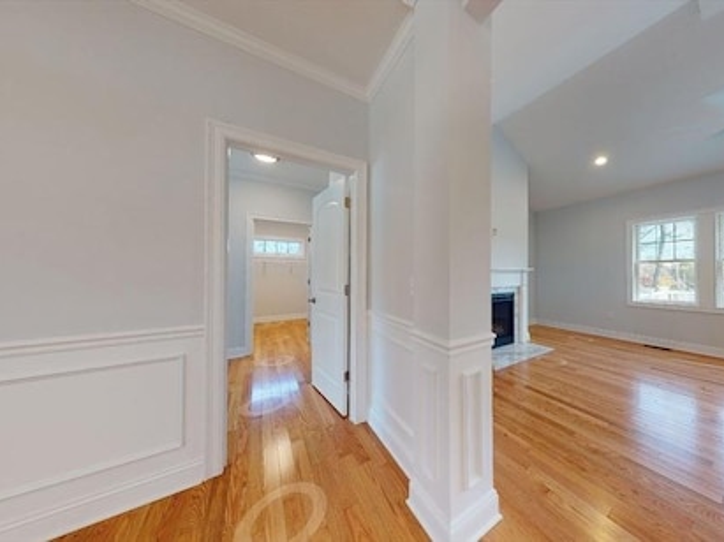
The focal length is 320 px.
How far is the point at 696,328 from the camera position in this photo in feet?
12.2

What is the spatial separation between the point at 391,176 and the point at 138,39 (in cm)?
144

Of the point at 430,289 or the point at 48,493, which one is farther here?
the point at 48,493

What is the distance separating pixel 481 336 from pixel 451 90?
1.09m

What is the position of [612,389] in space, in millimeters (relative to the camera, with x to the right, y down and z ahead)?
(2489, 1167, 2673)

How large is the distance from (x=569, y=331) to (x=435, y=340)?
5.48 m

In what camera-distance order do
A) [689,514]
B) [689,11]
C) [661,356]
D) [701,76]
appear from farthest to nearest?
[661,356]
[701,76]
[689,11]
[689,514]

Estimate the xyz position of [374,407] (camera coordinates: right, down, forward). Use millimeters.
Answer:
(156, 1015, 2385)

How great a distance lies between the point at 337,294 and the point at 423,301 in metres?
1.31

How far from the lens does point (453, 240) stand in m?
1.29

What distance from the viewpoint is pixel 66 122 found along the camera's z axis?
1725mm

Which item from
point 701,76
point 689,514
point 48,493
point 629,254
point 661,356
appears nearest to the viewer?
point 689,514

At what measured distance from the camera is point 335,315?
2.74 meters

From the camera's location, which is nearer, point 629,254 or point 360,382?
point 360,382

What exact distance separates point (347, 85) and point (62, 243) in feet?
6.10

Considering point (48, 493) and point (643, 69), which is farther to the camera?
point (643, 69)

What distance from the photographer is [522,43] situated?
7.96 ft

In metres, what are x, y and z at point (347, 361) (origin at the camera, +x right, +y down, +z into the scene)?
(-0.04, 0.72, 2.58)

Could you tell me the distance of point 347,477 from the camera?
185cm

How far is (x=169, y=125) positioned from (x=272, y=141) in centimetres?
50

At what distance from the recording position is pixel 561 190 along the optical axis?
5.18m

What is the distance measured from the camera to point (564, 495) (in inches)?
58.3

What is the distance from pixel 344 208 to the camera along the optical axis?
102 inches
